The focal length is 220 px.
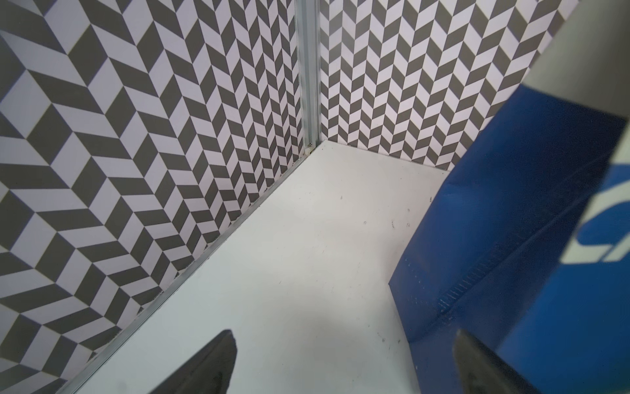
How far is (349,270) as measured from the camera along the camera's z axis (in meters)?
0.274

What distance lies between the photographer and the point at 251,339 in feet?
0.703

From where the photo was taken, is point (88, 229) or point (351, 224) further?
point (351, 224)

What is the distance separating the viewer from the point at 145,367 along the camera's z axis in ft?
0.669

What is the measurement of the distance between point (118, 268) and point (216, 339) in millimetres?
243

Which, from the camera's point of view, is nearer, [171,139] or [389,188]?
[171,139]

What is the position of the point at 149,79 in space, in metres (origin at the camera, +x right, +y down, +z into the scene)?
(-0.179, -0.119, 0.212)

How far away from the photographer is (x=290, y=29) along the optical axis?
389 mm

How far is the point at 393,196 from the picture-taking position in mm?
380

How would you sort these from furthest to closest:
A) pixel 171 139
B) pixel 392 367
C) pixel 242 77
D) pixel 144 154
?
pixel 242 77
pixel 171 139
pixel 144 154
pixel 392 367

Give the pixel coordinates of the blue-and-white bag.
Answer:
(511,222)

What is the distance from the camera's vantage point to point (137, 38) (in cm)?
19.4

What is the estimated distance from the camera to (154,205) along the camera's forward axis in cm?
25.1

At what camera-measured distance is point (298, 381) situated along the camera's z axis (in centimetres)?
19.1

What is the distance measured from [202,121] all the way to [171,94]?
0.156ft

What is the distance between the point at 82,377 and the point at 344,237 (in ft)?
0.964

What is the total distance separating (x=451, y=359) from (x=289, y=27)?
491 millimetres

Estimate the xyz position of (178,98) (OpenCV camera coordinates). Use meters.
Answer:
(-0.173, -0.117, 0.243)
